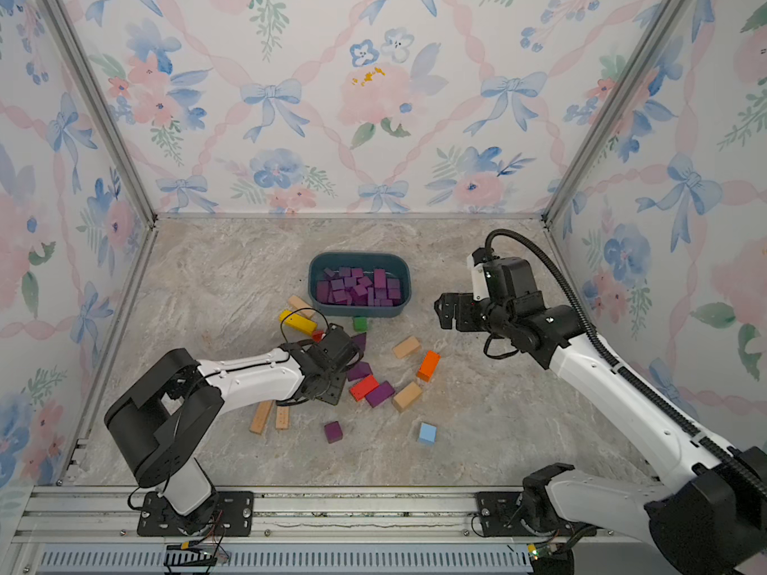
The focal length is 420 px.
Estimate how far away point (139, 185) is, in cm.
117.0
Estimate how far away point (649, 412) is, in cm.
45.5
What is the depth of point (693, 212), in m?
0.785
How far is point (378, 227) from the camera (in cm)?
121.7
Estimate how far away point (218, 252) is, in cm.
114.7
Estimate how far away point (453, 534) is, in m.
0.753
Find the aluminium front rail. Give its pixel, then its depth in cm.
(298, 530), 74.5 cm
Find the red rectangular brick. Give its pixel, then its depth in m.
(358, 390), 0.903 m
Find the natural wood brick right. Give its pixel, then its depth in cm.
(411, 345), 96.5 cm
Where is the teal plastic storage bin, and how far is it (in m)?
(358, 284), 1.041 m
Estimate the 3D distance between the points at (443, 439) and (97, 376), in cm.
78.0
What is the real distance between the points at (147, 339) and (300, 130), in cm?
62.8
